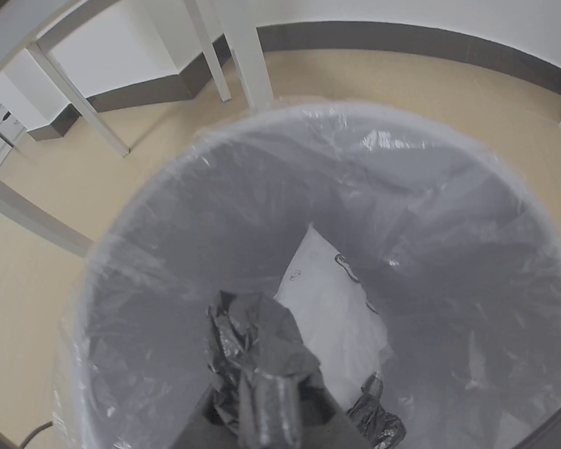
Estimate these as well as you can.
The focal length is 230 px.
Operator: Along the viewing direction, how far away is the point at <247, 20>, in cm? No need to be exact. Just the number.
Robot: 15
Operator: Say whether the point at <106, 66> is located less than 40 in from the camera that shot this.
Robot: yep
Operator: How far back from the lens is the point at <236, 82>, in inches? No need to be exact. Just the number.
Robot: 24
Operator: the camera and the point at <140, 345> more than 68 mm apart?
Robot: yep
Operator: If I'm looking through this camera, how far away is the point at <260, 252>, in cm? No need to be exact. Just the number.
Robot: 17
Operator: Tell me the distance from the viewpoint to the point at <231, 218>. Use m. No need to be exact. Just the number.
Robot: 0.14
